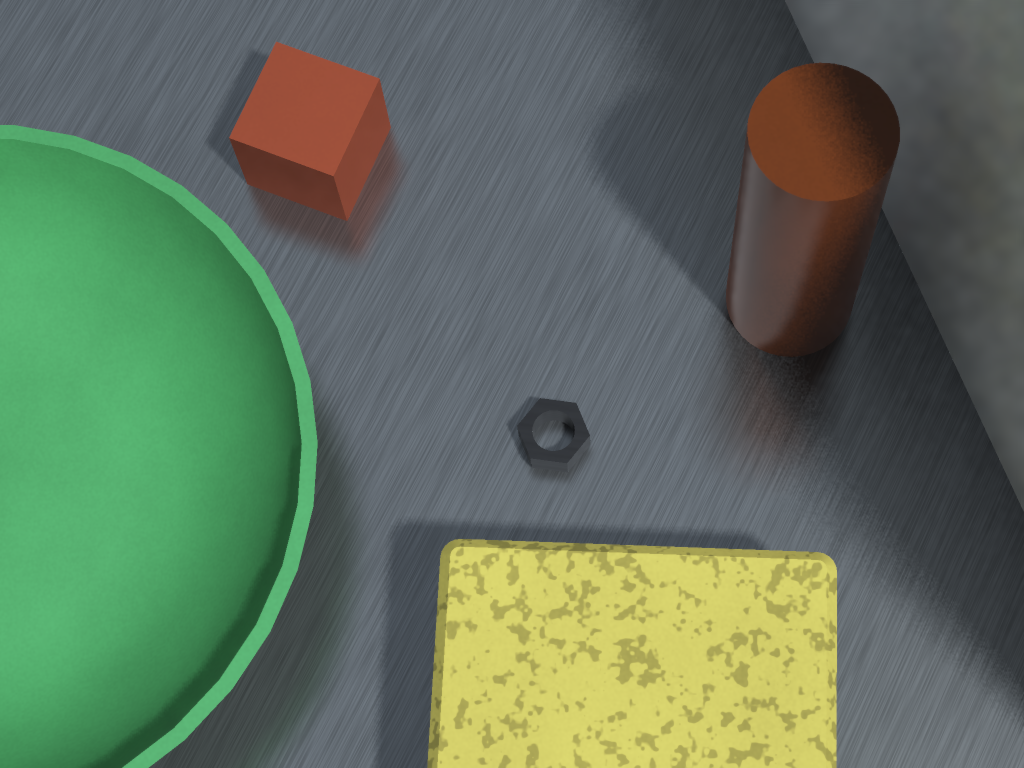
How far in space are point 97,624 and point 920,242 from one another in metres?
0.181

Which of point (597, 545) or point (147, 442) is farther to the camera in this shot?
point (147, 442)

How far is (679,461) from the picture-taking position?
44.2cm

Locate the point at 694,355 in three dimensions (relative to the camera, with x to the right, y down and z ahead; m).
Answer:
(0.038, -0.006, 0.449)

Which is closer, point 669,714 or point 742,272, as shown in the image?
point 669,714

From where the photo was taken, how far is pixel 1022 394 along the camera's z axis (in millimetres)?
408

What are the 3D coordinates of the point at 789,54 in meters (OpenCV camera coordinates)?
(0.060, -0.071, 0.470)

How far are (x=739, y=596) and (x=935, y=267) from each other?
0.277 ft

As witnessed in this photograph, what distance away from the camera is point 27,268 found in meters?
0.451

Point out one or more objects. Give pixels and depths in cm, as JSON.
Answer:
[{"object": "cylinder", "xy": [808, 205], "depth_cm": 37.5}]

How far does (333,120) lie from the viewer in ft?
1.458

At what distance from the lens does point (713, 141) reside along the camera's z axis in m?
0.464

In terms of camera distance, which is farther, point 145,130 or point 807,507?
point 145,130

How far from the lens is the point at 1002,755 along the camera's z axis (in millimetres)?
421

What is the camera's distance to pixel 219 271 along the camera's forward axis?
0.432 metres

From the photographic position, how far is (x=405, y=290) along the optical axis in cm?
45.7

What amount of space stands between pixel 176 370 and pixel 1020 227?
0.172m

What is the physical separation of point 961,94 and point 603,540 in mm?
116
